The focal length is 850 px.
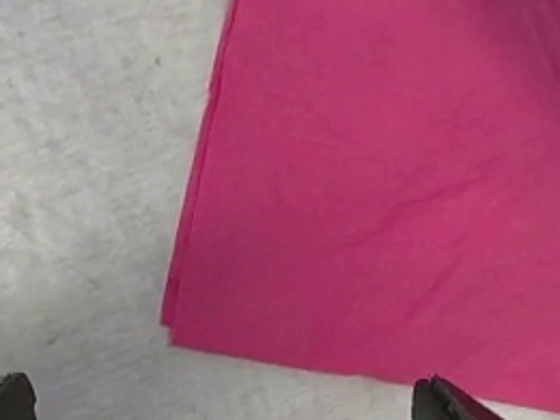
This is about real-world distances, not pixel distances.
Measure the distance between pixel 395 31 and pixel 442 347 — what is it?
10.1cm

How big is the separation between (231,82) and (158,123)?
0.026 m

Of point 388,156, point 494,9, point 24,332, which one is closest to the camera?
point 24,332

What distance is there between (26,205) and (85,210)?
16mm

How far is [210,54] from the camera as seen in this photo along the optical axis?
25.1cm

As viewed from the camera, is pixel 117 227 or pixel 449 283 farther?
pixel 449 283

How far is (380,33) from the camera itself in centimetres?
27.2

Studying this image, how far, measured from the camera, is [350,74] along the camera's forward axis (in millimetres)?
267

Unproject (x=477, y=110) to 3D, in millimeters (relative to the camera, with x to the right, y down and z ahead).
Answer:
(64, -32, 284)

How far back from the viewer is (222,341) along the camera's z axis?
24.3 centimetres

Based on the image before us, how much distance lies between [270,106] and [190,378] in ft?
0.273

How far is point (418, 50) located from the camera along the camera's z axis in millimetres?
277

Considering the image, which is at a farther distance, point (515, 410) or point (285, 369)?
point (515, 410)

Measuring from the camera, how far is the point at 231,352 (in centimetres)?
24.3

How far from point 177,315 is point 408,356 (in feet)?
0.250

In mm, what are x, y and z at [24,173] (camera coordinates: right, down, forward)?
(-68, -10, 227)

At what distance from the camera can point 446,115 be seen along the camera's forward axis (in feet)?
0.915

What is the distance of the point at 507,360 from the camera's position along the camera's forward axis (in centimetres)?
28.0

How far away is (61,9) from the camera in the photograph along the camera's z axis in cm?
23.5

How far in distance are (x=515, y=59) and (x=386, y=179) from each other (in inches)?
2.57

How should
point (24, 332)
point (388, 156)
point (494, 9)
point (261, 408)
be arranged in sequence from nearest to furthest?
point (24, 332) < point (261, 408) < point (388, 156) < point (494, 9)

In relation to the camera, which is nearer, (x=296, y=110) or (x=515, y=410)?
(x=296, y=110)

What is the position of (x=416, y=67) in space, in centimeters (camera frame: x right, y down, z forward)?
(4.3, -4.5, 27.6)
